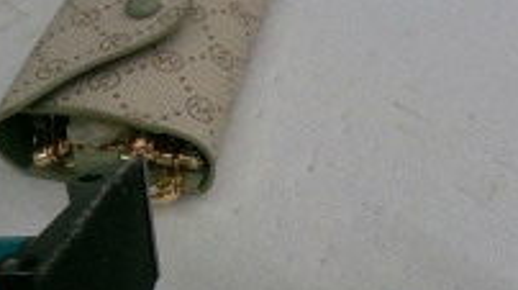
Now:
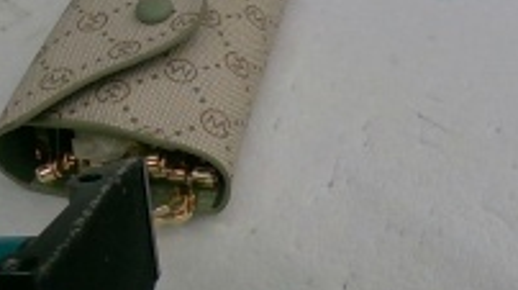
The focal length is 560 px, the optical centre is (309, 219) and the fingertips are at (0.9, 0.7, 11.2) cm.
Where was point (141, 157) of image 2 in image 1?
[132, 143]
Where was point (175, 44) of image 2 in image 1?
[162, 37]
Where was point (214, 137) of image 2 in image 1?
[198, 122]
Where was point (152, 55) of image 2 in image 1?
[141, 46]
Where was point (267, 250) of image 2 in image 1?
[250, 228]
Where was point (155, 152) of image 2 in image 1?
[143, 136]
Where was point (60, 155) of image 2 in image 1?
[55, 140]
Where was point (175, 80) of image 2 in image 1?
[162, 70]
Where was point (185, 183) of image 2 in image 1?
[173, 165]
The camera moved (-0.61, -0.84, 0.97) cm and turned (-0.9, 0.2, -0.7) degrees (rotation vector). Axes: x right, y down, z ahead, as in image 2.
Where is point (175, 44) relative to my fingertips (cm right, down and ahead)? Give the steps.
In image 1: (162, 37)
Lens distortion: small
With the camera's turn undone = (162, 37) rotated by (0.9, -0.2, 0.7) degrees = (161, 25)
Shift in y = 25 - 44 = -19 px
Pixels from centre = 25 - 219 = -194 px
Depth = (focal length * move down - pixels from centre * move ahead) / shift = (560 * (-0.84) - (-194) * 0.97) / (-19) = (-470.4 - (-188.18)) / (-19) = -282.22 / (-19) = 14.9 cm
Right of the camera = (x - centre x) * depth / focal length = (175 - 309) * 14.9 / 560 = -3.6 cm
Down from the camera = (y - centre y) * depth / focal length = (44 - 219) * 14.9 / 560 = -4.7 cm
Offset = (right, down, depth) - fingertips = (-3.6, -4.7, 14.9) - (0.9, 0.7, 11.2) = (-4.5, -5.4, 3.7) cm
Between the fingers? no
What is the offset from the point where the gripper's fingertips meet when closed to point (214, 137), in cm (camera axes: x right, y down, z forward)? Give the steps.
In image 1: (198, 122)
Lens distortion: small
With the camera's turn undone = (198, 122) rotated by (0.9, -0.2, 0.7) degrees = (197, 111)
Shift in y = 111 - 137 = -26 px
Pixels from centre = 111 - 219 = -108 px
Depth = (focal length * move down - pixels from centre * move ahead) / shift = (560 * (-0.84) - (-108) * 0.97) / (-26) = (-470.4 - (-104.76)) / (-26) = -365.64 / (-26) = 14.1 cm
Right of the camera = (x - centre x) * depth / focal length = (214 - 309) * 14.1 / 560 = -2.4 cm
Down from the camera = (y - centre y) * depth / focal length = (137 - 219) * 14.1 / 560 = -2.1 cm
Offset = (right, down, depth) - fingertips = (-2.4, -2.1, 14.1) - (0.9, 0.7, 11.2) = (-3.3, -2.8, 2.9) cm
Between the fingers? no
